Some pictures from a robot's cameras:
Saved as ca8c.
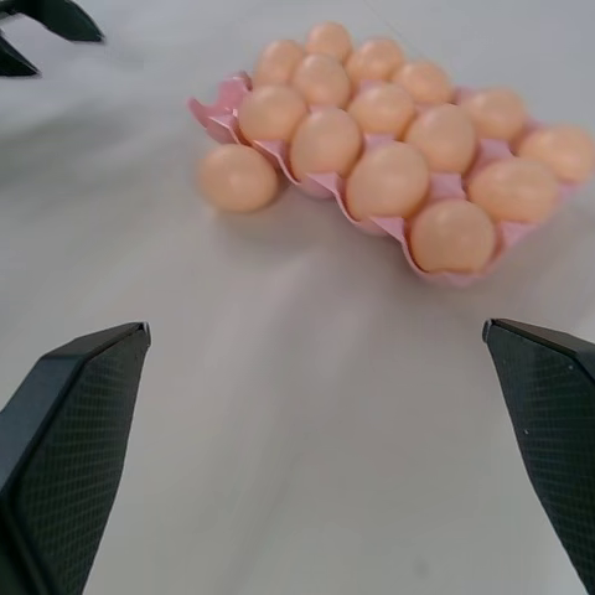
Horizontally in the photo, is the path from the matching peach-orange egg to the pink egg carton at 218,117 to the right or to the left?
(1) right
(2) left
(2) left

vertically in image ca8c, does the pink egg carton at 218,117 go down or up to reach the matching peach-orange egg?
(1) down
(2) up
(1) down

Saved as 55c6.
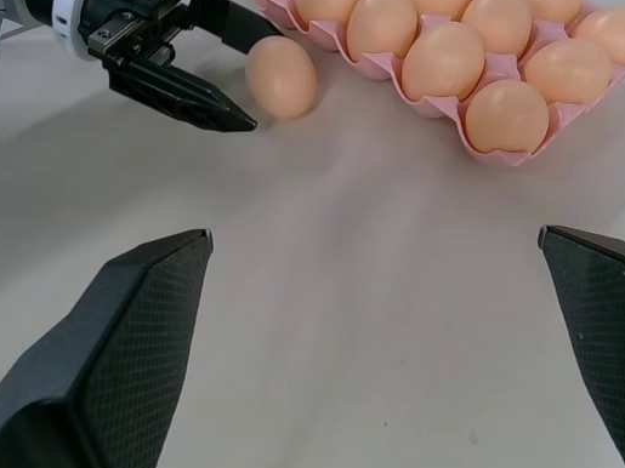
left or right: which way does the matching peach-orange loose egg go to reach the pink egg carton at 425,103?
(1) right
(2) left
(1) right

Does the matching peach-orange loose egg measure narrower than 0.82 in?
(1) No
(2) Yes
(1) No

